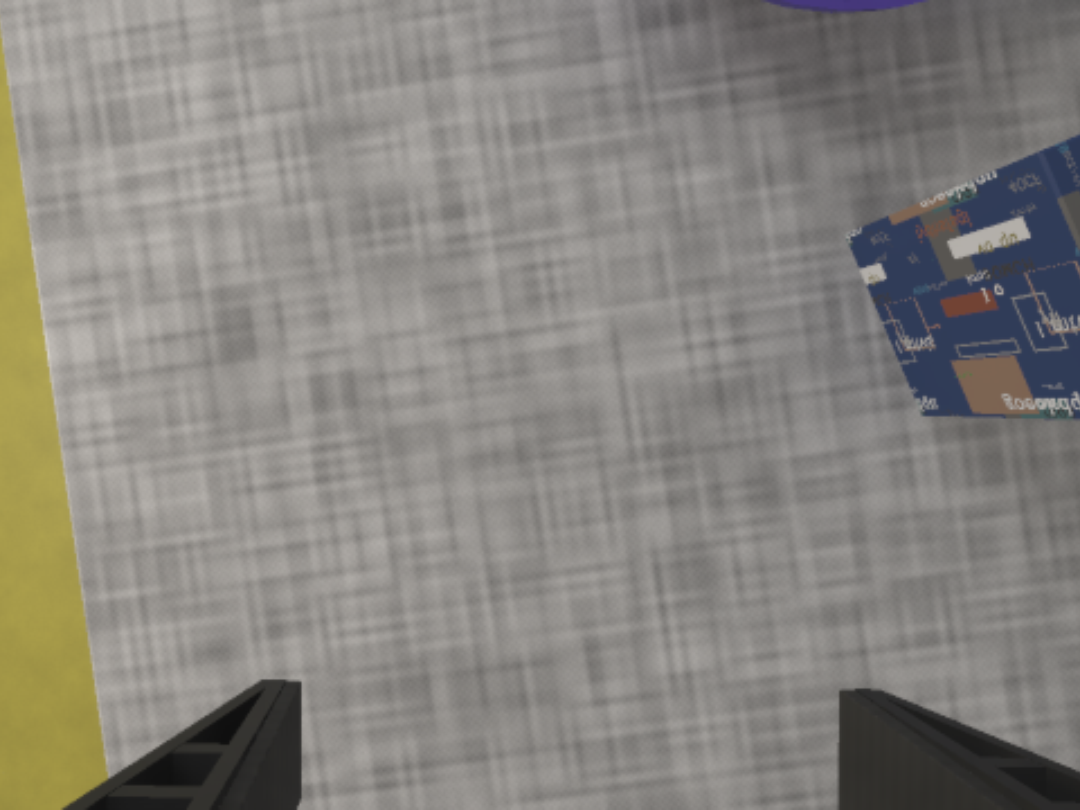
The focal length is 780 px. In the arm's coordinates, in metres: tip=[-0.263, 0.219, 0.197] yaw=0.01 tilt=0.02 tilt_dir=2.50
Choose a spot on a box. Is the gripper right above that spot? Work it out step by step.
Box: at (1022, 284)
Spot straight below the gripper: (495, 534)
Offset right in the image ≈ 0.139 m
Offset up in the image ≈ 0.083 m
Image right, in the arm's axes = (cos(yaw), sin(yaw)) = (cos(0.01), sin(0.01)) = (1.000, 0.010)
Image up, in the arm's axes = (-sin(yaw), cos(yaw)) = (-0.010, 1.000)
Move = offset right · image right + offset up · image up = 0.139 · (1.000, 0.010) + 0.083 · (-0.010, 1.000) = (0.138, 0.084) m
Goal = tip + move = (-0.263, 0.219) + (0.138, 0.084) = (-0.125, 0.303) m
Distance to move = √(0.138² + 0.084²) = 0.162 m
Lined up (within 0.02 m)? 0.162 ≥ 0.02, so no
